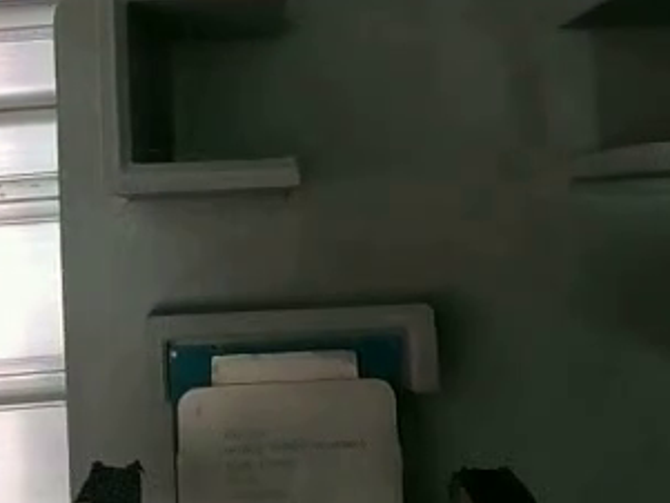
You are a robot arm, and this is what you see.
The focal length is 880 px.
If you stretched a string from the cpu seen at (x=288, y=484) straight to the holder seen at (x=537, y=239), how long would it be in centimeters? 7.3 centimetres.
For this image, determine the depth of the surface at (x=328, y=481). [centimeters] 17.6 centimetres.
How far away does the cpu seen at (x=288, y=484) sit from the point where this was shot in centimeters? 17.5 centimetres.
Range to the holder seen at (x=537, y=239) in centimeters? 19.4 centimetres.
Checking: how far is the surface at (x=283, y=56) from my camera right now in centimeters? 18.5 centimetres.
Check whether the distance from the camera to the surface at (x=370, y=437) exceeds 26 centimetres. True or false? False.
